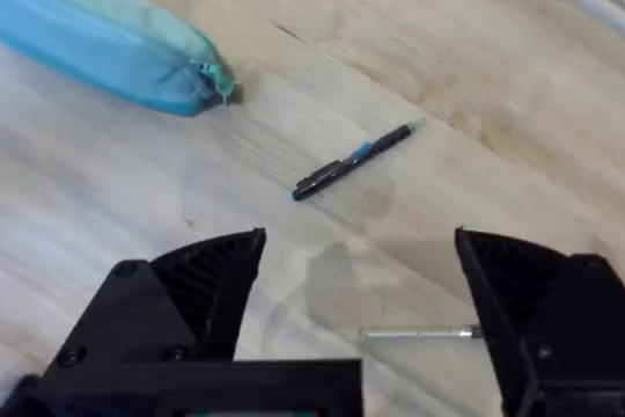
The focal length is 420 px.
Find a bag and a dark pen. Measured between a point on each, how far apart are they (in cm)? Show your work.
Bag: at (116, 42), depth ≈ 33.7 cm
Dark pen: at (324, 177), depth ≈ 40.1 cm
Offset in the image plane ≈ 19.2 cm
Depth offset = 40.1 − 33.7 = 6.4 cm
Straight-line distance = √(offset in the image plane² + depth offset²) = √(19.2² + 6.4²) = 20.2 cm
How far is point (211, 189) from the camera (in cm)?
41.2
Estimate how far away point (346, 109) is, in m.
0.414
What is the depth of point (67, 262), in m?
0.408
